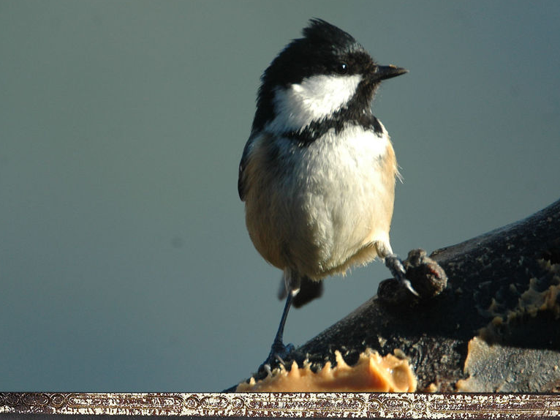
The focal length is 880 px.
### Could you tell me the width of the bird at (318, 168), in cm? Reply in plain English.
In reality, the bird at (318, 168) is 3.7 centimetres wide.

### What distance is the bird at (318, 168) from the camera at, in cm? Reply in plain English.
The bird at (318, 168) is at a depth of 20.2 centimetres.

